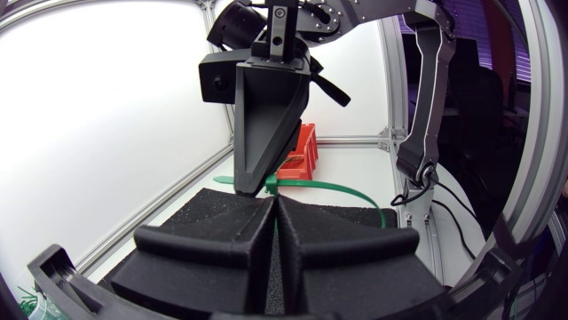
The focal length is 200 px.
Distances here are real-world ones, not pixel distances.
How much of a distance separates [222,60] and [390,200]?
1.563 ft

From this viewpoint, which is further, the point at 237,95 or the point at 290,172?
the point at 290,172

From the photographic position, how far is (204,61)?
161mm

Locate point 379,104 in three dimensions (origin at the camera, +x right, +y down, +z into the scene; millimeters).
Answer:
(385, -151, 668)

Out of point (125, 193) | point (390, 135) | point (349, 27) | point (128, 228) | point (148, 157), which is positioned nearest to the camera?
point (349, 27)

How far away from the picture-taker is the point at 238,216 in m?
0.064

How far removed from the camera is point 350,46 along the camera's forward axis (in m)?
0.625

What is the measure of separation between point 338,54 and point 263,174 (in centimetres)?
69.6

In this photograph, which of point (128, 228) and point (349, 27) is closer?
point (349, 27)

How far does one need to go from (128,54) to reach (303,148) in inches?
27.84

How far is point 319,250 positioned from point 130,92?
2.301 feet

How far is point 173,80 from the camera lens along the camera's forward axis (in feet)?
2.200

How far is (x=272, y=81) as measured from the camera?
125 mm

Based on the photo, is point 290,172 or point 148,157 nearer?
point 290,172

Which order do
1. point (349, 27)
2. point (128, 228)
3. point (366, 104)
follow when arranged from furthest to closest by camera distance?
1. point (366, 104)
2. point (128, 228)
3. point (349, 27)

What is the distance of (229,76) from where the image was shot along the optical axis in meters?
0.168

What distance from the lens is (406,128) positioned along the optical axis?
24.34 inches

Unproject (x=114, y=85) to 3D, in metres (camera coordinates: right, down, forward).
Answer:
(-0.496, -0.183, 0.455)

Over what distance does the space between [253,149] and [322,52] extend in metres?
0.692

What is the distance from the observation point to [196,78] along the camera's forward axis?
0.778m

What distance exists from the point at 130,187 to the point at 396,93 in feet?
3.072

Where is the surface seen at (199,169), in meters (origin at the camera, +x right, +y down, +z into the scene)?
(-0.305, 0.097, 0.760)

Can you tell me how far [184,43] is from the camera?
0.694m
